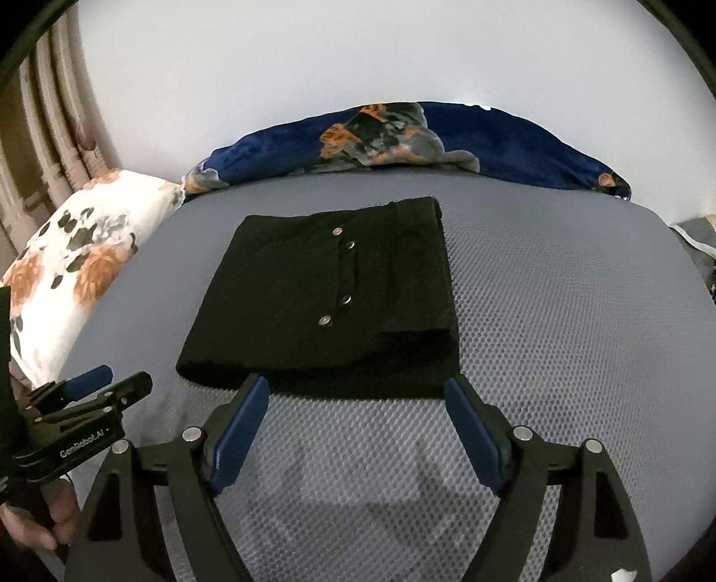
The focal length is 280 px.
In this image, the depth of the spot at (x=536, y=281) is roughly 25.2cm.
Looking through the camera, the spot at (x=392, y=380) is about 19.5cm away.
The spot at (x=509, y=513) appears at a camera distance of 4.5cm.
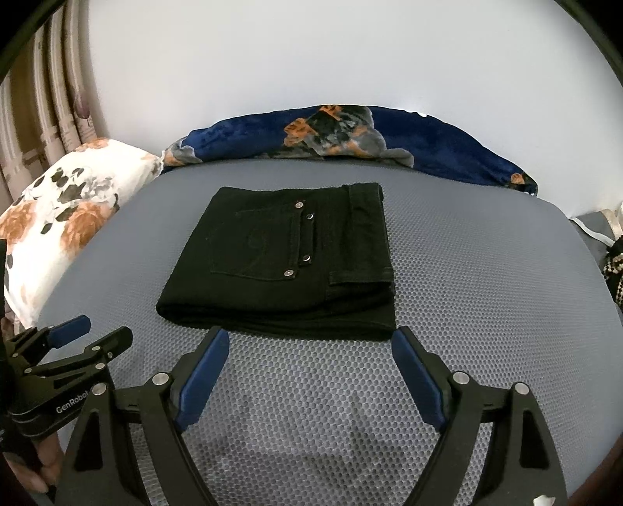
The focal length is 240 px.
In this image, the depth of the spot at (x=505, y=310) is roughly 21.6cm.
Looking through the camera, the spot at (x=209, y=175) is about 50.0cm away.
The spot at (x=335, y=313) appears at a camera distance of 21.1cm.
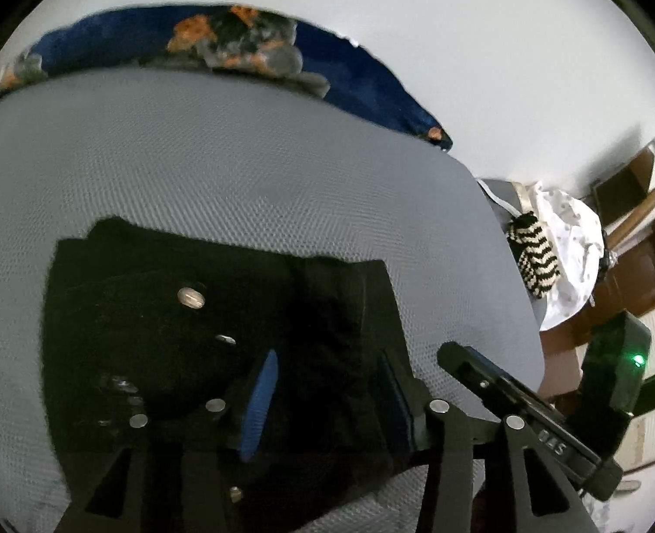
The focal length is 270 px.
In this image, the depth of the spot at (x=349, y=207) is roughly 30.2cm.
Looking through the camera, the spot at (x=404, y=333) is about 25.4cm away.
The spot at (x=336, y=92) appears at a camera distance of 39.6cm.
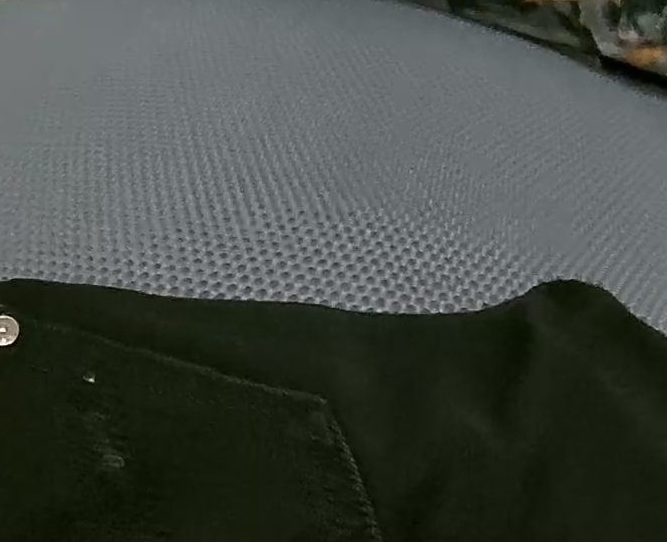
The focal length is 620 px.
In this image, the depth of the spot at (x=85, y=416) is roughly 15.2cm.
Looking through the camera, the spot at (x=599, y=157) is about 34.6cm away.
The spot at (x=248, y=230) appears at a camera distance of 24.7cm.
